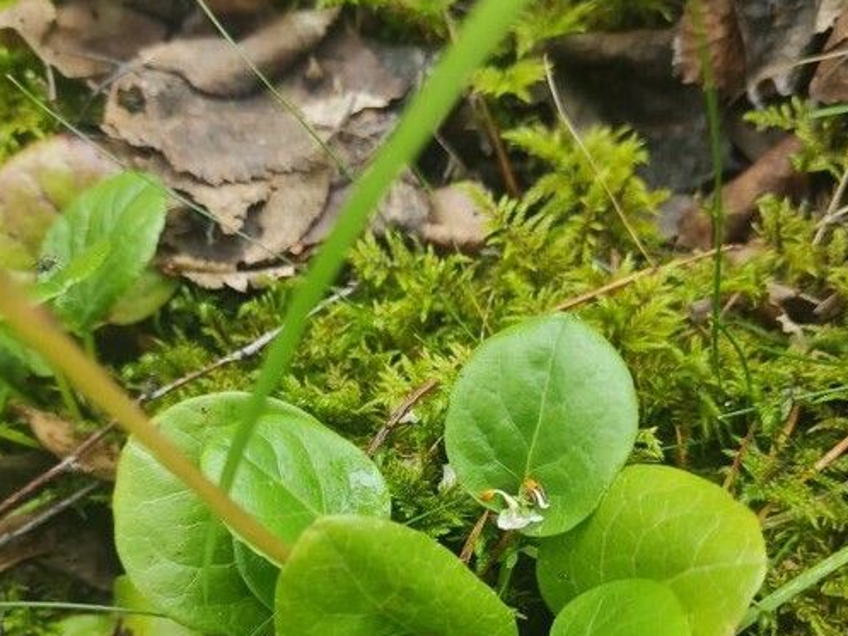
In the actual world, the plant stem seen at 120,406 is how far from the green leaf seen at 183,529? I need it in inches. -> about 3.3 inches
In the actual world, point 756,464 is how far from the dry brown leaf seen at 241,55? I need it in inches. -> about 5.7 inches
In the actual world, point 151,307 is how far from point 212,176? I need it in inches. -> about 1.3 inches
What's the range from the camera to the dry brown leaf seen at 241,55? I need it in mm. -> about 329 millimeters
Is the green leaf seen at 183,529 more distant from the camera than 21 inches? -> no
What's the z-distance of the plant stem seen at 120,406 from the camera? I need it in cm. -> about 18.6 centimeters
